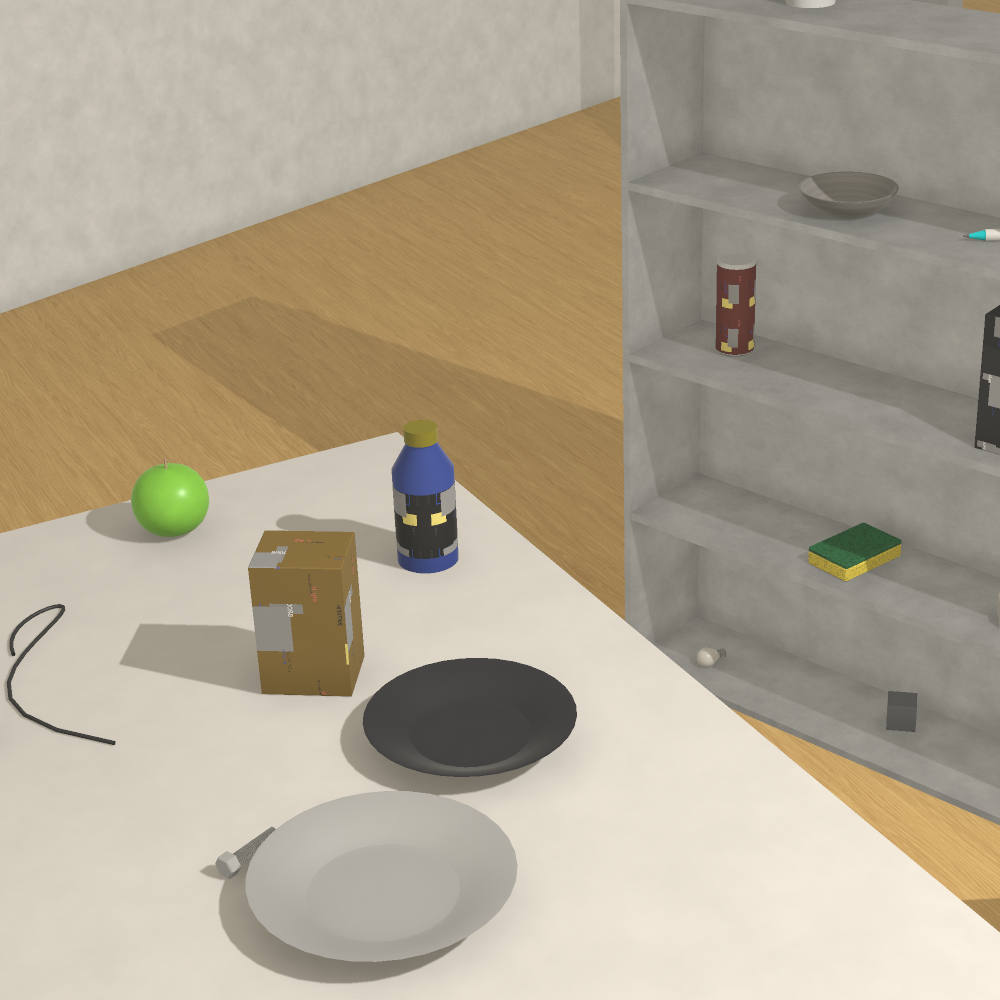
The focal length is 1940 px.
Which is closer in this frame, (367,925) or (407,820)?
(367,925)

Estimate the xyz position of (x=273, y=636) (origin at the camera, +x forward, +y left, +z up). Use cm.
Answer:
(155.3, 18.1, -10.9)

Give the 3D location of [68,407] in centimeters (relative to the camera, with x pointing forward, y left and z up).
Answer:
(386.2, 85.8, 18.4)

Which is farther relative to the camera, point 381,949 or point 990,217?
point 990,217

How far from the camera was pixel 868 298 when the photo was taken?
2590mm

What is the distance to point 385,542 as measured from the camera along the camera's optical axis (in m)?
1.80

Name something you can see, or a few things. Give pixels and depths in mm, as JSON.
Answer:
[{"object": "bottle", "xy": [424, 502], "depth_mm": 1716}]

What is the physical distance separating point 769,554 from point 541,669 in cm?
114.3

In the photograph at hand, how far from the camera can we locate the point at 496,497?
3443mm

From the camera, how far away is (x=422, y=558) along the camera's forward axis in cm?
174.2

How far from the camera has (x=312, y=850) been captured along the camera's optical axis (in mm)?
1378

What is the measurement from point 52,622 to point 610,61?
4254 mm

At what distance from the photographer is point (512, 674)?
156.3cm

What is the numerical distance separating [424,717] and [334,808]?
0.15 metres

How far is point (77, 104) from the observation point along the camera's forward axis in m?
4.33

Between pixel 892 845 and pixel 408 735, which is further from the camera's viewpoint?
pixel 408 735

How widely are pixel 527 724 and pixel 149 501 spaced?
1.549 ft

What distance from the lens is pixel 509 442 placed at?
11.952ft
